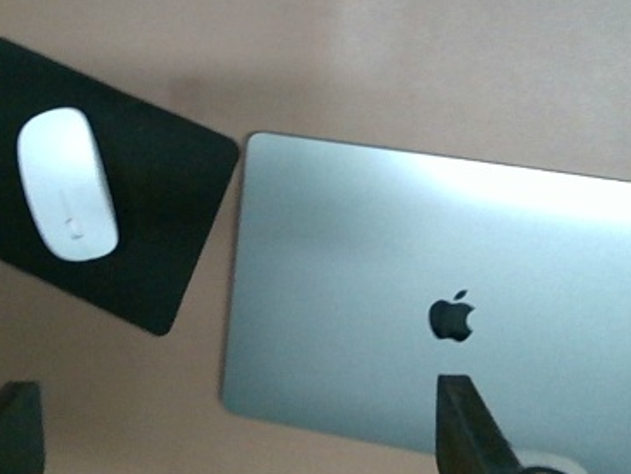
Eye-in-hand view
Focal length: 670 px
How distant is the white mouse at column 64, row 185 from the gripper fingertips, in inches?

13.5 inches

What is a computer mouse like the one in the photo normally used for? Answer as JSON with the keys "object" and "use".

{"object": "computer mouse", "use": "moving the pointer and clicking on a computer screen"}

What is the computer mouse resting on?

The computer mouse is resting on a mouse pad.

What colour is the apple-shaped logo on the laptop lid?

Black

